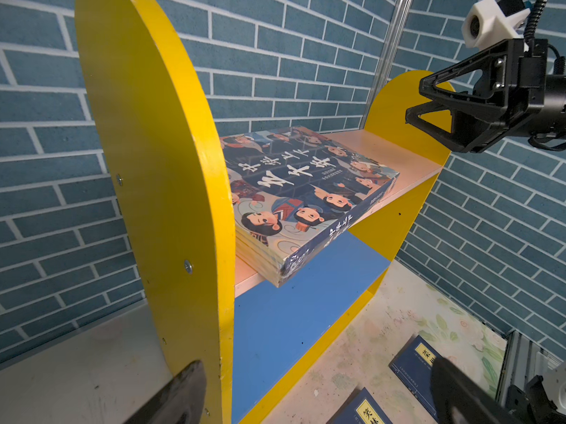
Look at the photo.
For the TCP to aim directly at the book near (305, 186), the required in-plane correction is 0.008 metres to the left and 0.023 metres up.
The forward distance from the fingertips along the gripper's pointing direction to the book near (305, 186) is 0.156 metres.
